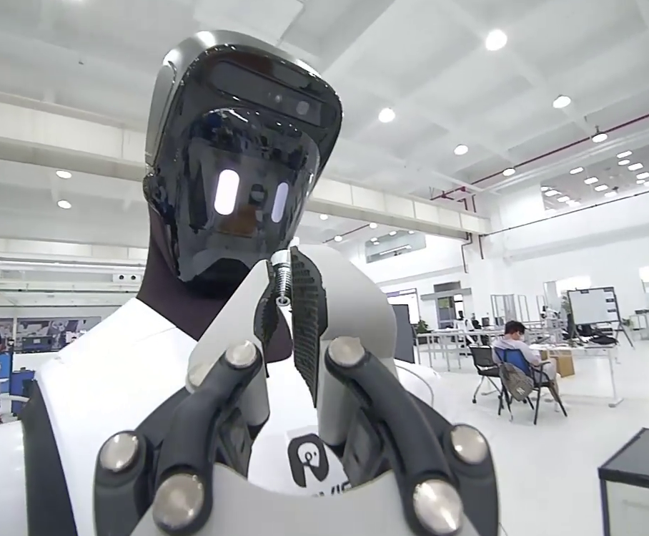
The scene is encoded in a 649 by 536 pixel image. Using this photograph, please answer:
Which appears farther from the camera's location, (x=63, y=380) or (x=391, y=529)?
(x=63, y=380)

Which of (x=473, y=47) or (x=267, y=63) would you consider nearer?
(x=267, y=63)

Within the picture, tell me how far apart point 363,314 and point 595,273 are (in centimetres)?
686.1

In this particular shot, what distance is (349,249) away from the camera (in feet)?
21.964

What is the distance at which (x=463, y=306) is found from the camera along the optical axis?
602.1 cm

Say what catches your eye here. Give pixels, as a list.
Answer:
- small spring (281, 278)

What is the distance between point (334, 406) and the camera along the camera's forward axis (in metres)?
0.087

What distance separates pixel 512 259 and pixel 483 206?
1.186 metres

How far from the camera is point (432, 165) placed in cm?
572.3

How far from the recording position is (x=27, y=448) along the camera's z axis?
0.679 ft

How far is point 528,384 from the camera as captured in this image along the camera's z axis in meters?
3.163

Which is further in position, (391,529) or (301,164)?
(301,164)

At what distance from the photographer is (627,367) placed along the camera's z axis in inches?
160.05

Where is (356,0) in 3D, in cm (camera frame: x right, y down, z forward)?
(28.3, -256.1, 323.4)

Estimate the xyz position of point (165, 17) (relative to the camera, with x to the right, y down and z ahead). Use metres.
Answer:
(-1.501, -2.327, 3.074)

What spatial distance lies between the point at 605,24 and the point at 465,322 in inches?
164.67

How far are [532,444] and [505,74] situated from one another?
4.020 m

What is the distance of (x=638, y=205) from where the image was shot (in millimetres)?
5079
